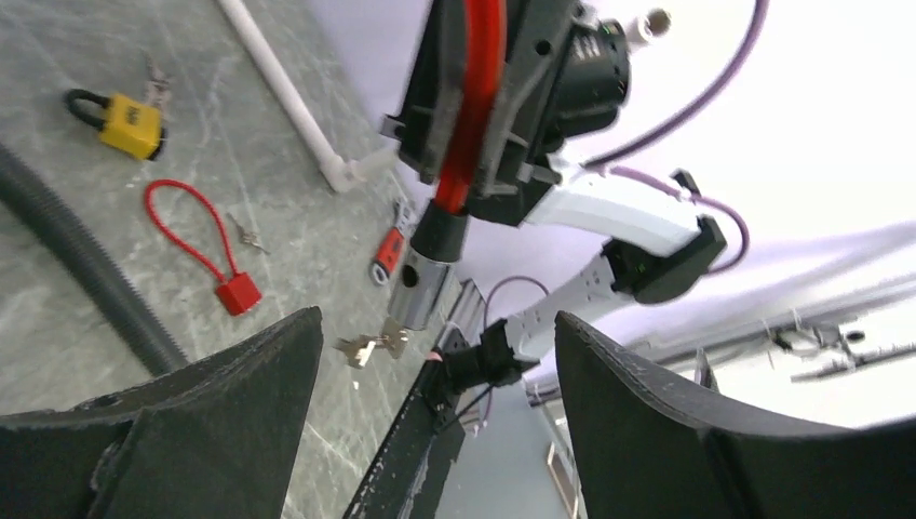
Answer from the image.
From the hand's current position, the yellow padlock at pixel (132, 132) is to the left.
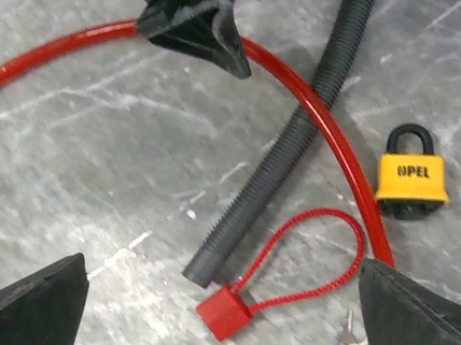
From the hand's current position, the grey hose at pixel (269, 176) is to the right.
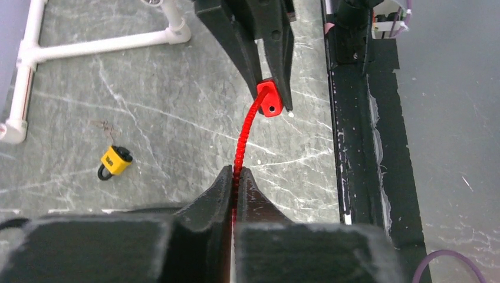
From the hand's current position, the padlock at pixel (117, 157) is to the left.
